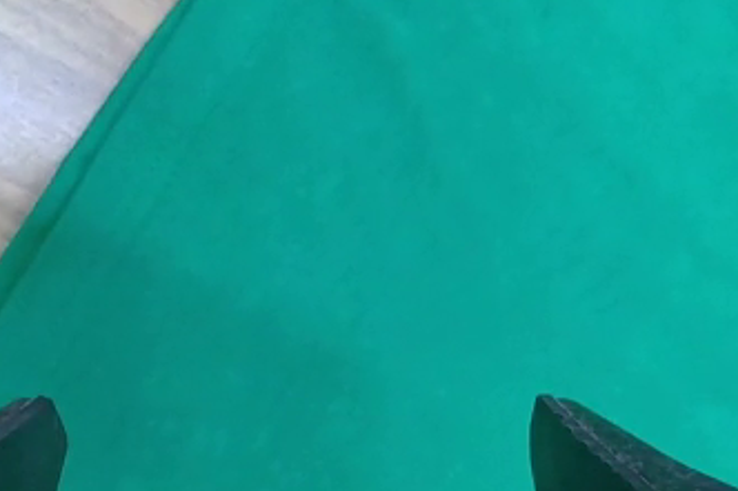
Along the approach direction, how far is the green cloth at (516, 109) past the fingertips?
13.5 cm

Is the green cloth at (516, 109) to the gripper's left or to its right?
Right

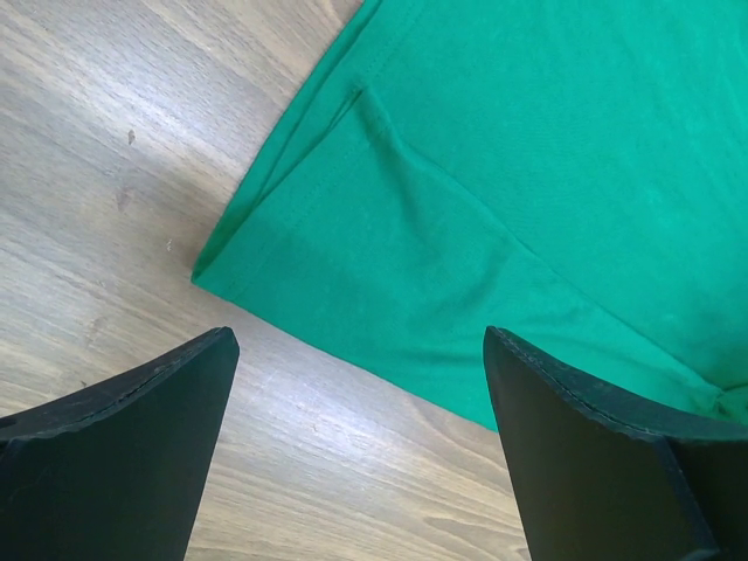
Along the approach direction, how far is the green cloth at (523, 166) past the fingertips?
14.4 cm

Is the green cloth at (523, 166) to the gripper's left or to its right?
Right

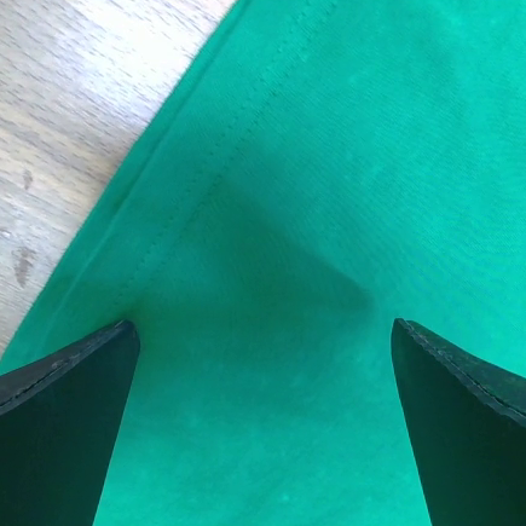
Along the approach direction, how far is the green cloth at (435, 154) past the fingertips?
4.6 cm

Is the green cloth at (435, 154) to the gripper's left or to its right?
Right

